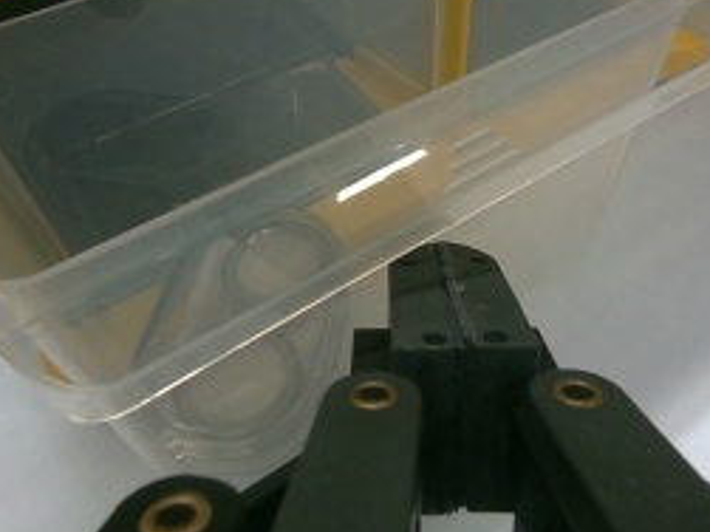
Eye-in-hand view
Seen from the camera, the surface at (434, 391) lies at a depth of 0.075 metres.
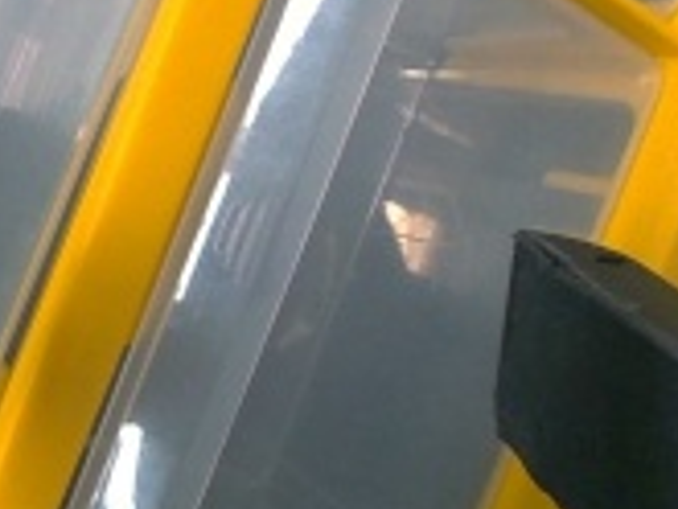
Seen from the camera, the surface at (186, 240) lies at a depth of 0.120 metres.
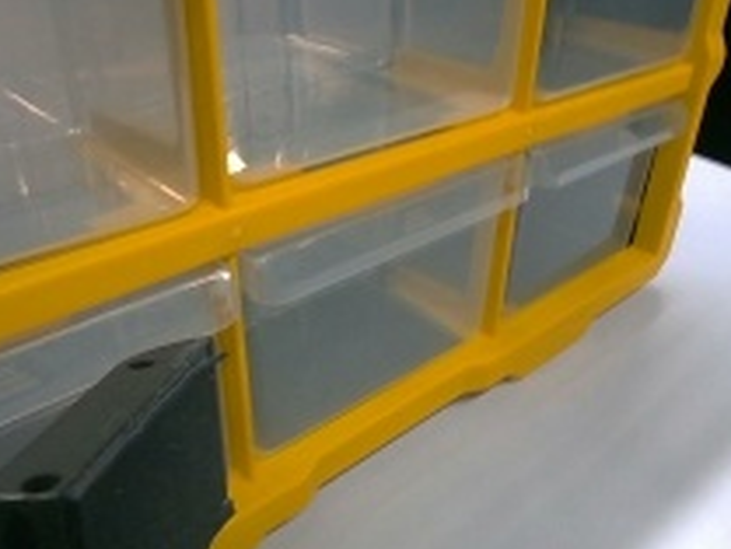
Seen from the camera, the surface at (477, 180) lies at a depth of 0.254 metres.
